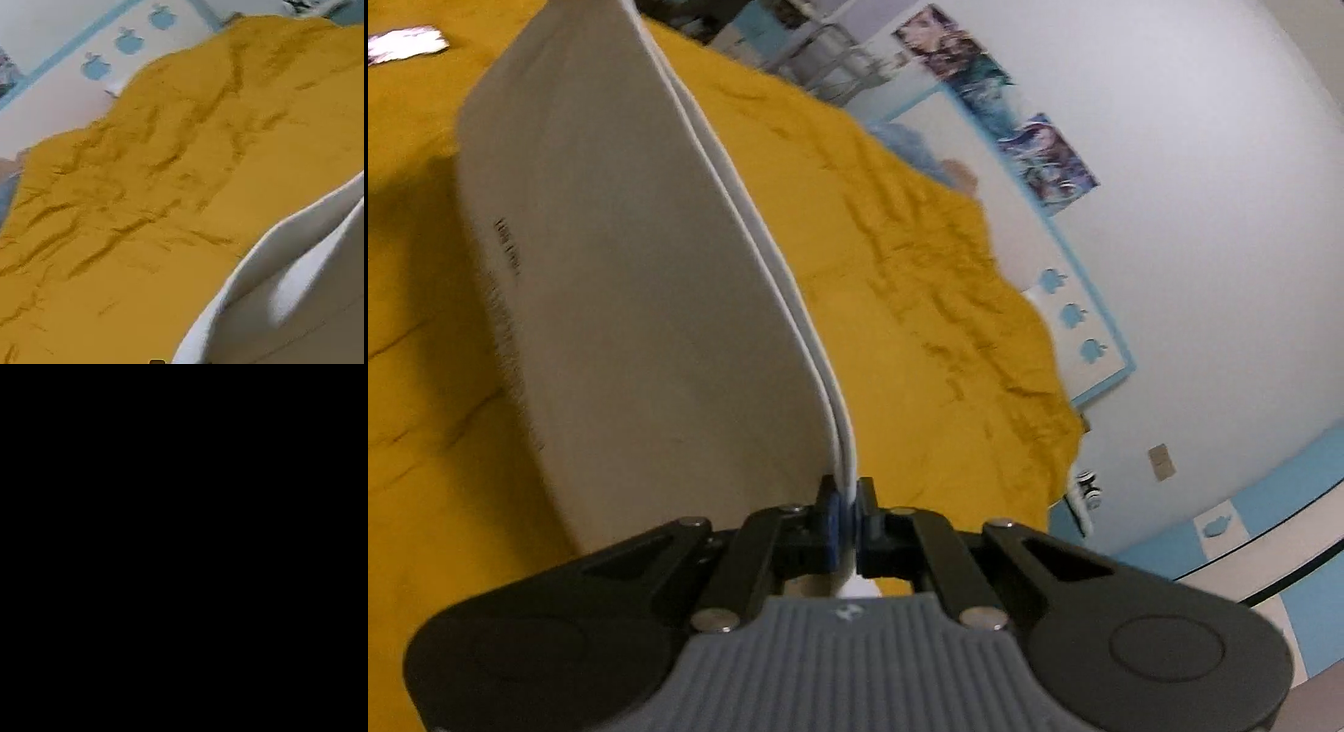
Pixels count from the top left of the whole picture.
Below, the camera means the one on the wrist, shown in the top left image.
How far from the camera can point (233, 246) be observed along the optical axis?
0.739 meters

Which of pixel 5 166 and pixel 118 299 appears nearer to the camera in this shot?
pixel 118 299

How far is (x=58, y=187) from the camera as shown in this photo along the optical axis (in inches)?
59.06

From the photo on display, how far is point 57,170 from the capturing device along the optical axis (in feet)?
5.048

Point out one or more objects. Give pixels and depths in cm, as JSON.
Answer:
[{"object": "yellow bedspread", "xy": [130, 211], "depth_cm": 118.0}]

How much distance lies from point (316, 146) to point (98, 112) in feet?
4.198

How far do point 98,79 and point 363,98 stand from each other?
129.8 cm

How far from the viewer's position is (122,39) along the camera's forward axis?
1.931 meters

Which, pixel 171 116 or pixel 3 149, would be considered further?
pixel 3 149

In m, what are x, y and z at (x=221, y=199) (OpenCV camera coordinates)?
(0.071, 0.030, 0.886)

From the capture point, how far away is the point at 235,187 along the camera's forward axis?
89.3 cm

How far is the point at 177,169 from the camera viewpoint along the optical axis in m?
1.174

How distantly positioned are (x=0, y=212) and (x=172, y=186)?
0.711 m

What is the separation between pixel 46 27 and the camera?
1.893m

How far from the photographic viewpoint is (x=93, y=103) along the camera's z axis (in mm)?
1938

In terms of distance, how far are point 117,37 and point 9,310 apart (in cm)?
121.3

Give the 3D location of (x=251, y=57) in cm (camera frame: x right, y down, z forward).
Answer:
(20.9, -38.6, 146.9)

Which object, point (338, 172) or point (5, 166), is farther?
point (5, 166)
